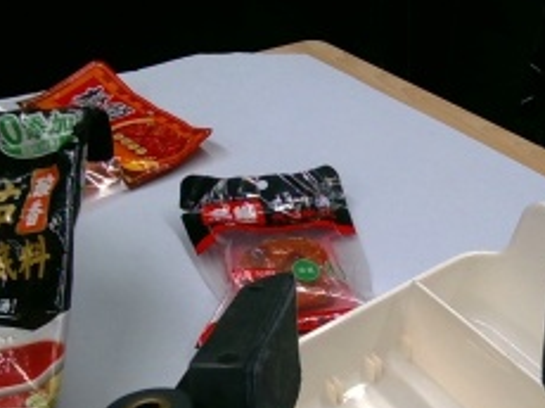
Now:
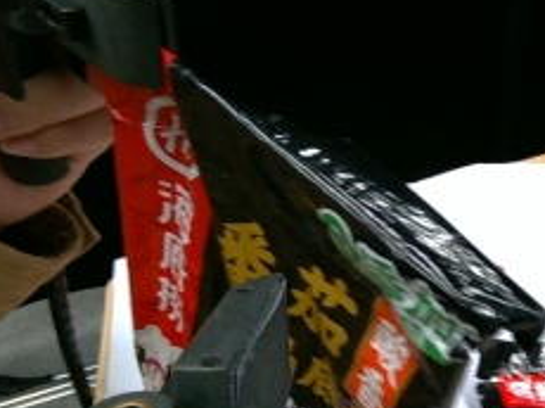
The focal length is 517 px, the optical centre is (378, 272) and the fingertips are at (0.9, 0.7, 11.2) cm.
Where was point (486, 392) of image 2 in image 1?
[191, 220]
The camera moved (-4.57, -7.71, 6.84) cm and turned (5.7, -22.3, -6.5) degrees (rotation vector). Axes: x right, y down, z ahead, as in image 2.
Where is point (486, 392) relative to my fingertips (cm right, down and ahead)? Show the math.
Same point in image 1: (191, 220)
Lens distortion: small
Corrected for the turn = (191, 220) rotated by (-5.7, 22.3, 6.5) degrees = (404, 265)
Parallax in y = 265 − 392 = -127 px
Pixels from centre = 265 − 272 = -7 px
Depth = (focal length × move down − pixels from centre × move ahead) ÷ parallax = (517 × (-7.71) − (-7) × 6.84) ÷ (-127) = (-3986.07 − (-47.88)) ÷ (-127) = -3938.19 ÷ (-127) = 31.0 cm
Right of the camera = (x − centre x) × depth ÷ focal length = (486 − 378) × 31.0 ÷ 517 = 6.5 cm
Down from the camera = (y − centre y) × depth ÷ focal length = (392 − 272) × 31.0 ÷ 517 = 7.2 cm
From the fingertips = (right, down, depth) − fingertips = (6.5, 7.2, 31.0) − (0.9, 0.7, 11.2) = (5.6, 6.5, 19.8) cm
Between the fingers? no
